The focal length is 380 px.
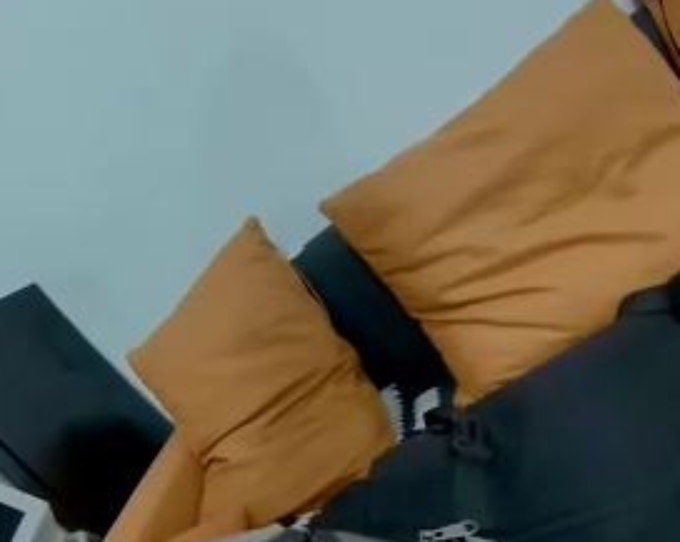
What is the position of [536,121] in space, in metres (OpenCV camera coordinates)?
(0.235, -0.186, 0.432)

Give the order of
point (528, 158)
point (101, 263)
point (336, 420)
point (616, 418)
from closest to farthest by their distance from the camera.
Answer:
point (616, 418), point (528, 158), point (336, 420), point (101, 263)

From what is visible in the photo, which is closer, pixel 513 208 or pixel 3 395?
pixel 513 208

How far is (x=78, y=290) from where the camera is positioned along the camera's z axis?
31.28 inches

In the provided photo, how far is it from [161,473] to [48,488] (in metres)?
0.258

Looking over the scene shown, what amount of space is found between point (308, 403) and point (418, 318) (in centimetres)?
20.4

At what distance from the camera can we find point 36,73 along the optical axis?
2.124 feet

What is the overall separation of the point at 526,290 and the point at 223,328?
1.476 feet

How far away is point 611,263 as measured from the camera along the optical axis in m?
0.395

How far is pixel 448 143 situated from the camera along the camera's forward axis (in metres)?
0.471

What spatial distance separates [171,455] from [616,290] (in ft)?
2.480

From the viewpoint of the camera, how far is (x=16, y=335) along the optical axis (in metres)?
0.675

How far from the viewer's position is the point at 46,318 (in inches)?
30.38

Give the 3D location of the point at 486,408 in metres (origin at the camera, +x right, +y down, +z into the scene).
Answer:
(0.127, 0.114, 0.299)

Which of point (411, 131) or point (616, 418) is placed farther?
point (411, 131)

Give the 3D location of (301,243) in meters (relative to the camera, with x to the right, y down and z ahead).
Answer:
(-0.072, -0.052, 0.710)

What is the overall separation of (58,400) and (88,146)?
0.561 m

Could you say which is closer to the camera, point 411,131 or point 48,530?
point 48,530

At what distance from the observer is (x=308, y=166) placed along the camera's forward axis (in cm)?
67.0

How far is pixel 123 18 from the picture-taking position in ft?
2.009

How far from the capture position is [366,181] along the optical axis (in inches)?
20.67

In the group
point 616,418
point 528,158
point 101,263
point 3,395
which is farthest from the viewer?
point 101,263

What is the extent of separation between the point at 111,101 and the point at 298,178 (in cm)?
41.3
